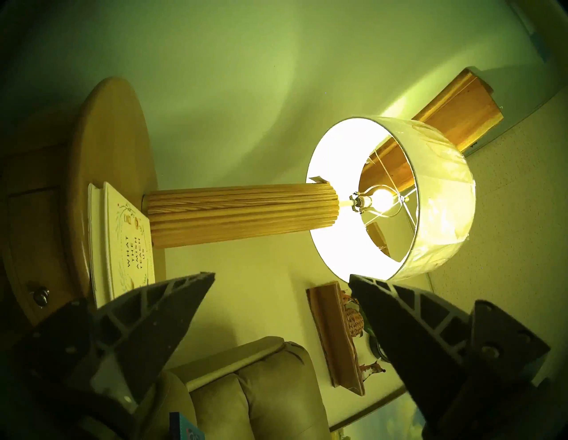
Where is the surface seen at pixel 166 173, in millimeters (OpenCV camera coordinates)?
(-474, -185, 854)

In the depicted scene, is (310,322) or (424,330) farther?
(310,322)

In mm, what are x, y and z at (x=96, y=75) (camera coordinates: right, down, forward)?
(-441, -341, 399)

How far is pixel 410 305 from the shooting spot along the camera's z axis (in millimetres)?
75

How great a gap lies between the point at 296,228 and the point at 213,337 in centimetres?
88.9

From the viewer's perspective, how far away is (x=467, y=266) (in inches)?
55.53

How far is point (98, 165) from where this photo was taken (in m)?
0.205

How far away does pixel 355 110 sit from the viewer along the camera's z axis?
2.432 feet

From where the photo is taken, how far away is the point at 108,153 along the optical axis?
233mm

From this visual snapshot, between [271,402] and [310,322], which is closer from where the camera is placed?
[271,402]

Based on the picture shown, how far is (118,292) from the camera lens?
179 millimetres

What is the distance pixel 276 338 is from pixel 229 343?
1.175ft

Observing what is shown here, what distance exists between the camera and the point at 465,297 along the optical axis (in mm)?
1414

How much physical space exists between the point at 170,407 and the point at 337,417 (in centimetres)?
121.7

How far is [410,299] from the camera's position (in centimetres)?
7.7

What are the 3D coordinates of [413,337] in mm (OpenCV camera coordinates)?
(44, 40, 65)

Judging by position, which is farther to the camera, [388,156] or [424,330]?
[388,156]

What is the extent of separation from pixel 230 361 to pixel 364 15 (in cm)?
106.4

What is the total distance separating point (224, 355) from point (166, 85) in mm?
865

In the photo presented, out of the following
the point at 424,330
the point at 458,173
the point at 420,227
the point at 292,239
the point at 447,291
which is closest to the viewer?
the point at 424,330

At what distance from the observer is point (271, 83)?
0.570 m

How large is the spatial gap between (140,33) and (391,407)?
210.4 centimetres

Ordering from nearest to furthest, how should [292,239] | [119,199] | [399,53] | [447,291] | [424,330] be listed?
1. [424,330]
2. [119,199]
3. [399,53]
4. [292,239]
5. [447,291]
